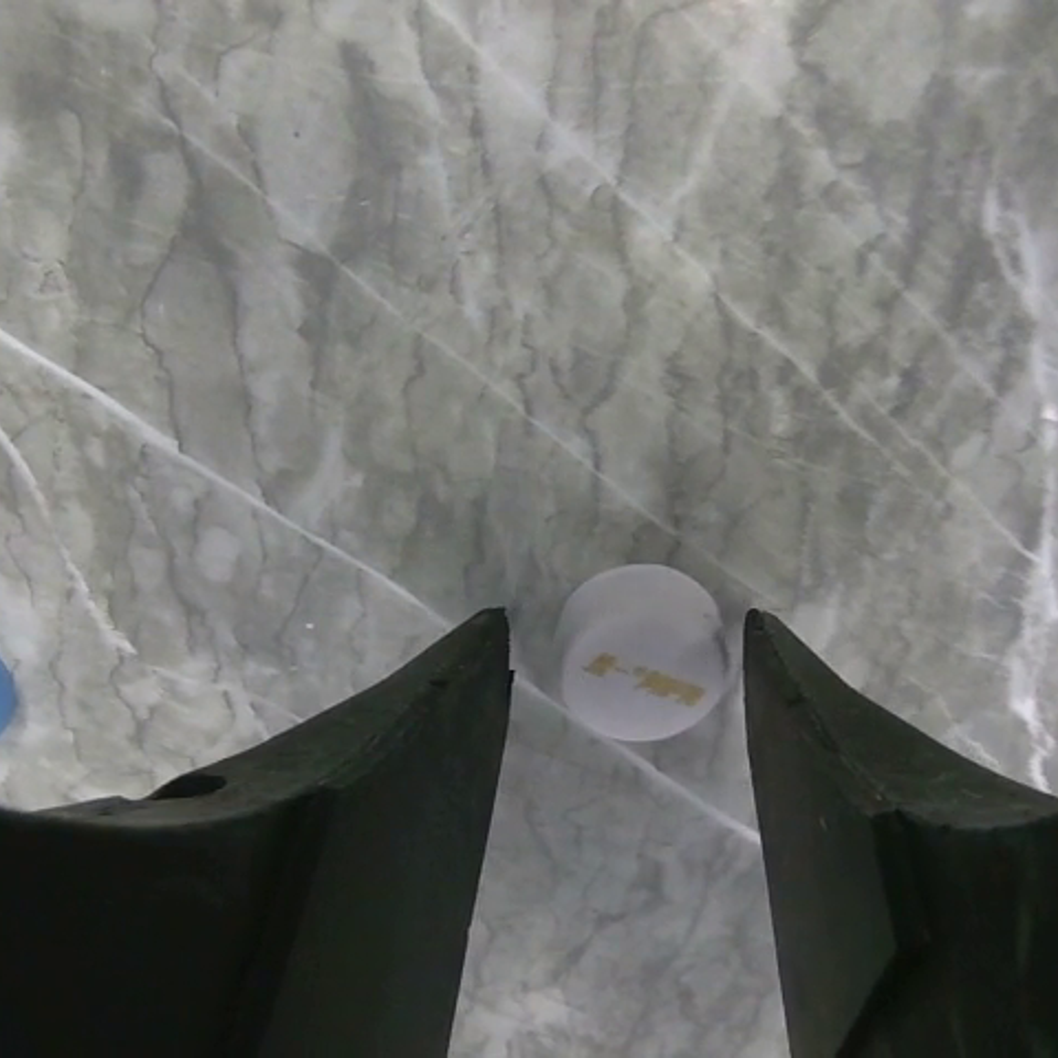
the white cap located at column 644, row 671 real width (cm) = 2.9
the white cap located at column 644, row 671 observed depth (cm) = 14.6
